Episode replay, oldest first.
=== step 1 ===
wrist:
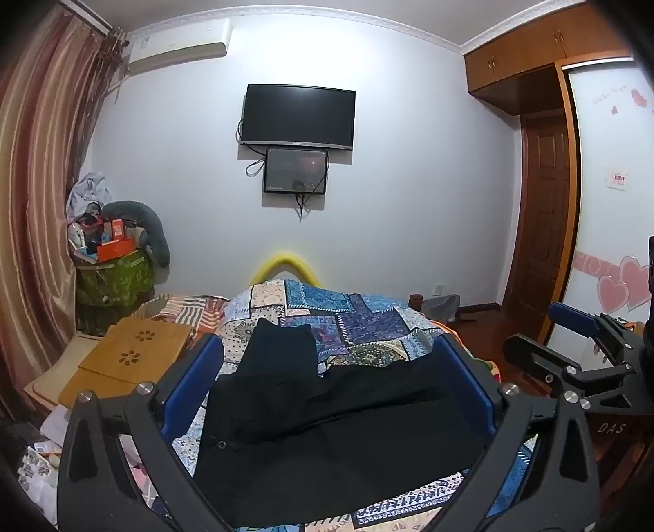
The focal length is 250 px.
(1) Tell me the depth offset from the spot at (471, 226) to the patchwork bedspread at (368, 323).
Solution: -108.4 cm
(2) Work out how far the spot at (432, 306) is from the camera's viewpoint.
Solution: 176.5 cm
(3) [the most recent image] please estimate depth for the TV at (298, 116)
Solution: 140.4 cm
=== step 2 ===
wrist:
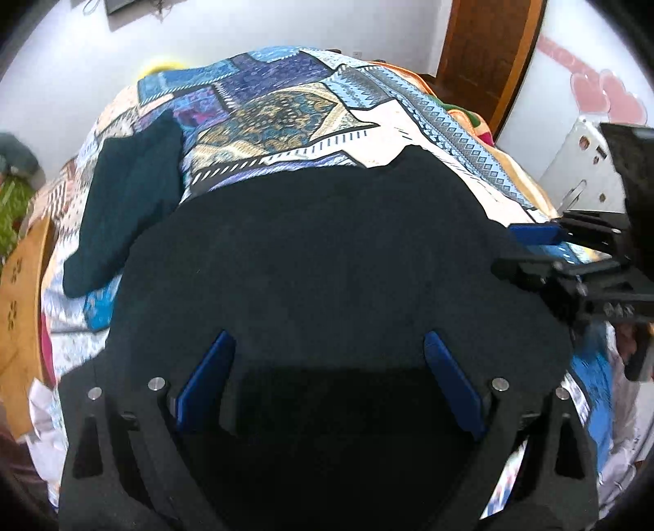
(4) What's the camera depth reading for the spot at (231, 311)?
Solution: 12.5 cm
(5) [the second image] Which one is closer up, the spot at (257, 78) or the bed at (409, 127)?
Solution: the bed at (409, 127)
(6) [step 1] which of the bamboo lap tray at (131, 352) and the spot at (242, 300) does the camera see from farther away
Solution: the spot at (242, 300)
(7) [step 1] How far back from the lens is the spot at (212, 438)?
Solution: 35.6 cm
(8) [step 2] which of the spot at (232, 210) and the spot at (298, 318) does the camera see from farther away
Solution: the spot at (232, 210)
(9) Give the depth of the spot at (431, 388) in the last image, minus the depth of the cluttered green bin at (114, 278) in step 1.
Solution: -98.9 cm
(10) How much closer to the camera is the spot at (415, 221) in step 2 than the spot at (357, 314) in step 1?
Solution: 74.1 cm
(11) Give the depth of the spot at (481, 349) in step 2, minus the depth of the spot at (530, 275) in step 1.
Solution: -164.2 cm
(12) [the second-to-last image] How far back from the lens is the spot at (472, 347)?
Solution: 157.6 cm
